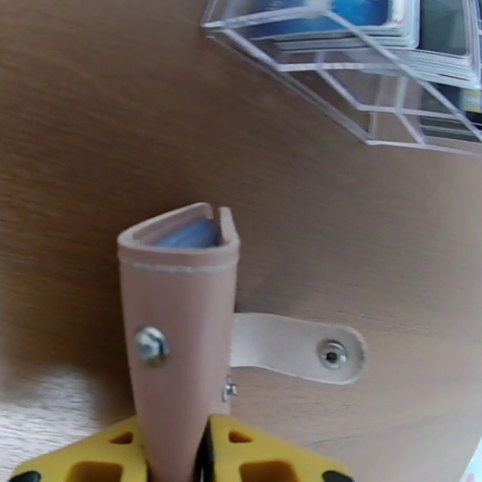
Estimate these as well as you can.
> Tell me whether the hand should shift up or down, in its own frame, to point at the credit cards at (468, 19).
up
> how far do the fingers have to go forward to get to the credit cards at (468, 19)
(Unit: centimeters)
about 6.5 centimeters
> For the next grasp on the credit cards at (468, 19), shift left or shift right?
right
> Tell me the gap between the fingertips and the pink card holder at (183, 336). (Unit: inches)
about 1.7 inches
